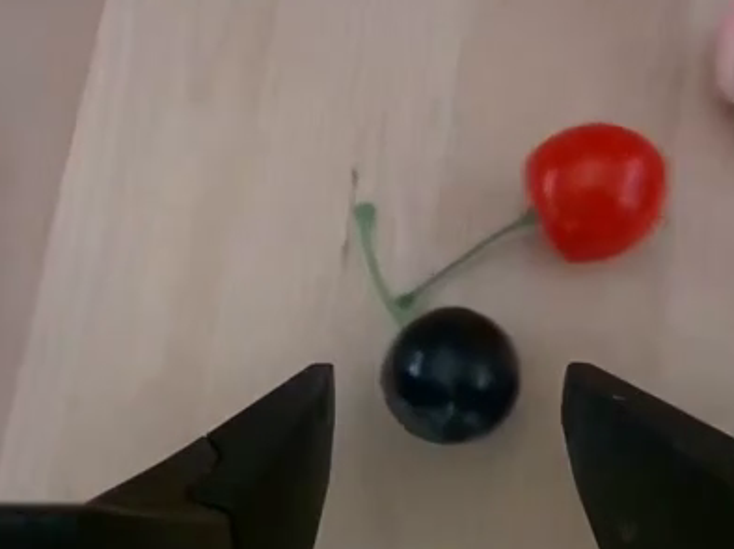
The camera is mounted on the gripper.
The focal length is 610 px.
Question: Estimate the sideways and vertical offset of the dark cherry from the gripper's line of sight.
Answer: 0.002 meters right, 0.007 meters up

